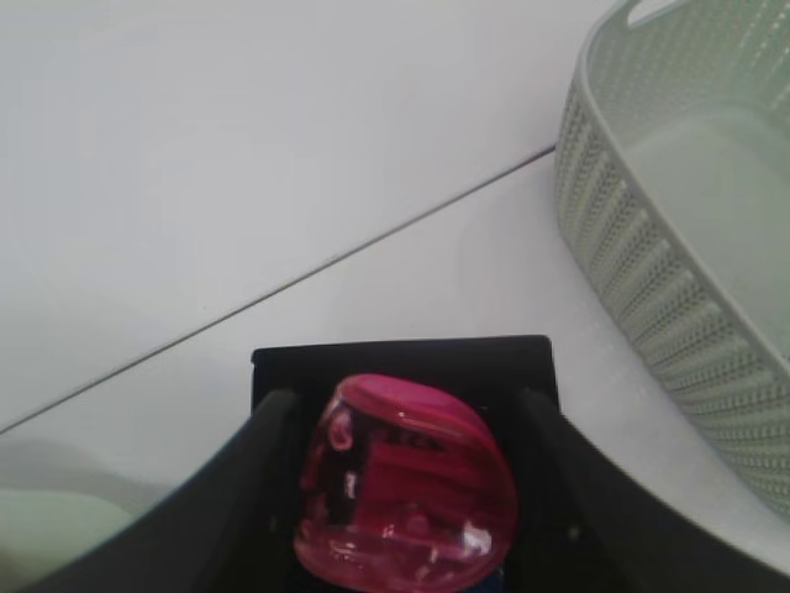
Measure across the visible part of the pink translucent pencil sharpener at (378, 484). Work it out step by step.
Actual span ≈ 3.8 cm
Opposite edges: (302, 473), (517, 504)
Span in pixels = √((517 − 302)² + (504 − 473)²) = 217 px
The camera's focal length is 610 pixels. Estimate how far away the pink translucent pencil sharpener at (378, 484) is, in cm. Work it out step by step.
Depth = focal length × actual span ÷ span in pixels = 610 × 3.8 ÷ 217 = 10.7 cm
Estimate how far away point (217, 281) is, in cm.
25.9
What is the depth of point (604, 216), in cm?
20.5
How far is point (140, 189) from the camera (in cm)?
27.3
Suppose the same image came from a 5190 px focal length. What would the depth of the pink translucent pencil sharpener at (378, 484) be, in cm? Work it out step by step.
Depth = focal length × actual span ÷ span in pixels = 5190 × 3.8 ÷ 217 = 90.9 cm
